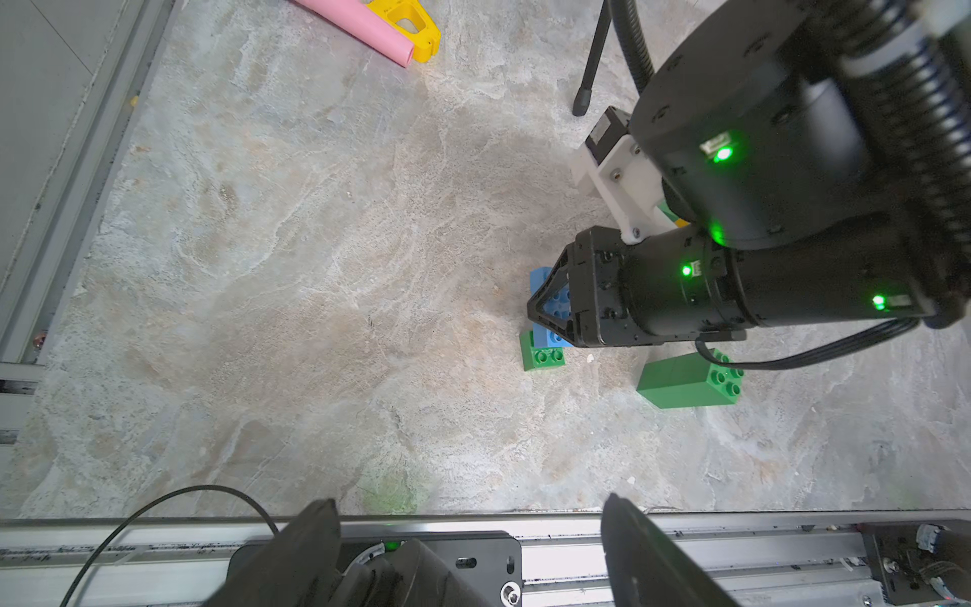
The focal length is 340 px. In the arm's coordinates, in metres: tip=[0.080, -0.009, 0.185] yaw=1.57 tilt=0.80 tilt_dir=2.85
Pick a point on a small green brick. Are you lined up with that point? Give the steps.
Small green brick: pixel (541, 358)
Where the gripper would land if lowered straight down: (403, 457)
Error right in the image ≈ 0.112 m
Error up in the image ≈ 0.074 m
Image right, in the arm's axes = (cos(yaw), sin(yaw)) = (cos(1.57), sin(1.57)) = (0.001, 1.000)
Image up, in the arm's axes = (-sin(yaw), cos(yaw)) = (-1.000, 0.001)
Move = error right · image right + error up · image up = 0.112 · (0.001, 1.000) + 0.074 · (-1.000, 0.001) = (-0.074, 0.112) m
Target = tip + move = (0.080, -0.009) + (-0.074, 0.112) = (0.006, 0.103) m
Distance to move = √((-0.074)² + 0.112²) = 0.134 m
Lined up (within 0.02 m)? 0.134 ≥ 0.02, so no
